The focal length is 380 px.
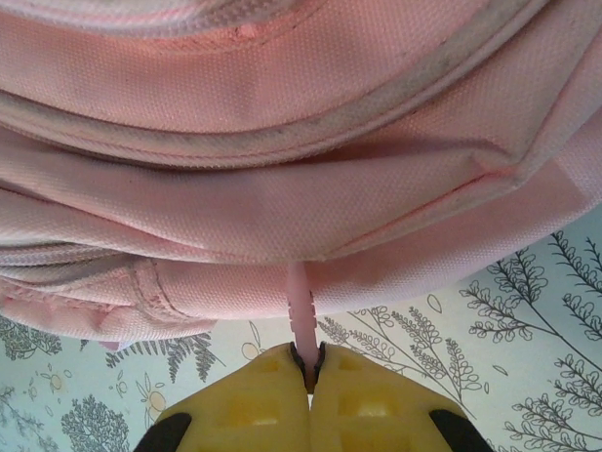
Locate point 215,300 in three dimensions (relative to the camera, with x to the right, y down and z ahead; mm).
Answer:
(-22, 19, 98)

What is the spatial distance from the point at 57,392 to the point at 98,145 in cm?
21.7

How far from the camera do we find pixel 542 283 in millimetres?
117

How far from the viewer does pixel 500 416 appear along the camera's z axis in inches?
4.98

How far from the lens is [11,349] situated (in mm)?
244

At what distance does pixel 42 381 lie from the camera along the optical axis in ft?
0.766

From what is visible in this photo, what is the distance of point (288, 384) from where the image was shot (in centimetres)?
7.3

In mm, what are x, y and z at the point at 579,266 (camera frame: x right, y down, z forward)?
(84, 12, 113)

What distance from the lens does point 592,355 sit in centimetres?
11.4

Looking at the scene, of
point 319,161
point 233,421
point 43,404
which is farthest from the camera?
point 43,404

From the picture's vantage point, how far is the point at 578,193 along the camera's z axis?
92 millimetres

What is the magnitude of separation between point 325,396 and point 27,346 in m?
0.247

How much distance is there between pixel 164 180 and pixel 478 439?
7.5 cm

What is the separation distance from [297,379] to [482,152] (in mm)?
61

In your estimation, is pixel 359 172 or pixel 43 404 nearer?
pixel 359 172

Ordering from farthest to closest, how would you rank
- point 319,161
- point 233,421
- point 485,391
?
1. point 485,391
2. point 319,161
3. point 233,421

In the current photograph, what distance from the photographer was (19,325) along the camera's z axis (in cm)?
23.8

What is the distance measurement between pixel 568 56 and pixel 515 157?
0.021 m

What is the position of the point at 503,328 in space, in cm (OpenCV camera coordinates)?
(6.6, 3.3, 12.3)

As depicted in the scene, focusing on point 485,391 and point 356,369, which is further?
point 485,391

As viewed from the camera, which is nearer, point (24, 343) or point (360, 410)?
point (360, 410)

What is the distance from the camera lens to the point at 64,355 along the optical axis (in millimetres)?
222
